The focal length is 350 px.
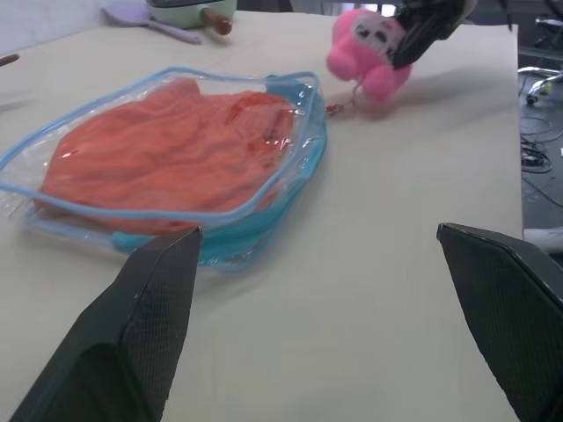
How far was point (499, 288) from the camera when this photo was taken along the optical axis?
0.073 metres

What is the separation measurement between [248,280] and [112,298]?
14.5 centimetres

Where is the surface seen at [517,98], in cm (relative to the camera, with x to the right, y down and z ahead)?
(28.2, -13.7, 40.8)

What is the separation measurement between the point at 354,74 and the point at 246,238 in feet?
0.730

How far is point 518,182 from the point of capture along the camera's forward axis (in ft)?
0.949

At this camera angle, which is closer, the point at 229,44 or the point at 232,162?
the point at 232,162

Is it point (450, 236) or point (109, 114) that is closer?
point (450, 236)

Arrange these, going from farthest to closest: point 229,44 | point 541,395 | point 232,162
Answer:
point 229,44 > point 232,162 > point 541,395

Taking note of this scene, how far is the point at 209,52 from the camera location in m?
0.589

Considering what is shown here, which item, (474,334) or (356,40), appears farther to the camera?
(356,40)

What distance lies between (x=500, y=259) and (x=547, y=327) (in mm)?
16

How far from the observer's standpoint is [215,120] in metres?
0.302

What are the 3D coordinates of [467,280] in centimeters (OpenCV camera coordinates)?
(4.7, 1.7, 8.7)

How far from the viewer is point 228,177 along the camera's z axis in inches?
9.59

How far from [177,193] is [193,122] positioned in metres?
0.095

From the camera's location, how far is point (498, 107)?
39.2 cm

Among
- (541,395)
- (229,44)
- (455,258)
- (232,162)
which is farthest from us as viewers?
(229,44)

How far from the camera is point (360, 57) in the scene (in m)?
0.337

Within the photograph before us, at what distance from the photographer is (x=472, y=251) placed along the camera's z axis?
0.084 metres

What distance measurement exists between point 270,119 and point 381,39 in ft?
0.459

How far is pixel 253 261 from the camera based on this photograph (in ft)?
0.705

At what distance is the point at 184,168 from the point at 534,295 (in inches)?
8.97

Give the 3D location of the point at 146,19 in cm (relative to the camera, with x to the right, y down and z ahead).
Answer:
(-28.2, -40.4, 71.9)
